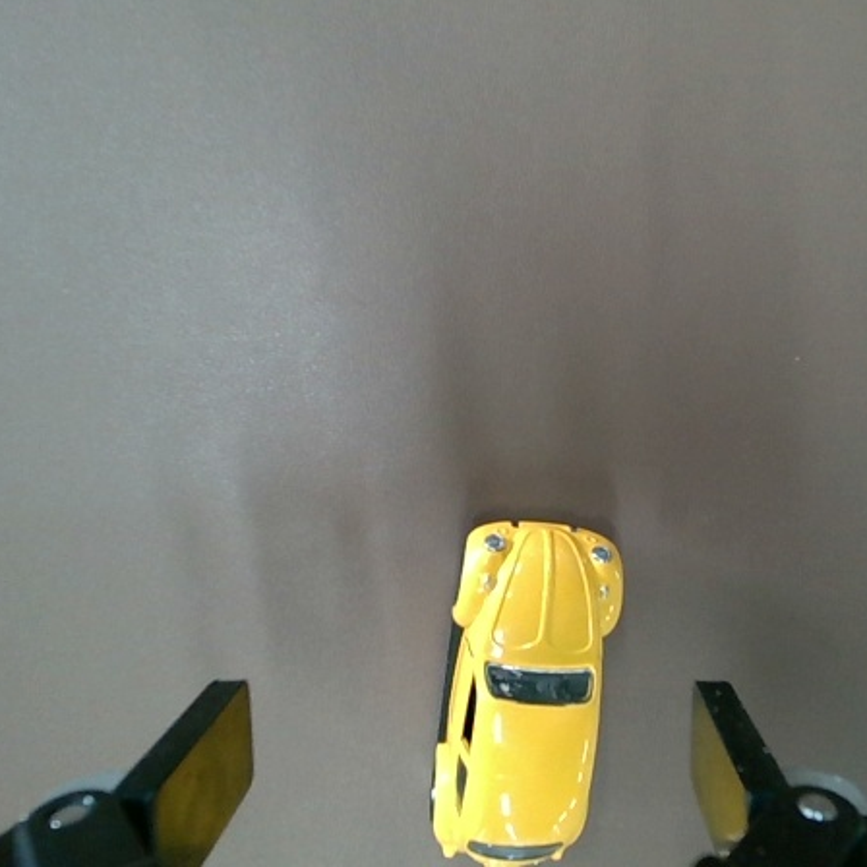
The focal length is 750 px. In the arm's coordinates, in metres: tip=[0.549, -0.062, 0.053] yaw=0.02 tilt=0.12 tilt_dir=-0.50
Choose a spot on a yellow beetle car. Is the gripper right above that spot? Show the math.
Yellow beetle car: at (525, 715)
Where the gripper would land: (467, 613)
Offset right in the image ≈ 0.015 m
Offset up in the image ≈ -0.023 m
Image right, in the arm's axes = (cos(yaw), sin(yaw)) = (cos(0.02), sin(0.02)) = (1.000, 0.020)
Image up, in the arm's axes = (-sin(yaw), cos(yaw)) = (-0.020, 1.000)
Move = offset right · image right + offset up · image up = 0.015 · (1.000, 0.020) + (-0.023) · (-0.020, 1.000) = (0.015, -0.023) m
New position = tip + move = (0.549, -0.062) + (0.015, -0.023) = (0.564, -0.085) m
Length of the move = √(0.015² + (-0.023)²) = 0.027 m
Lined up (within 0.02 m)? 0.027 ≥ 0.02, so no
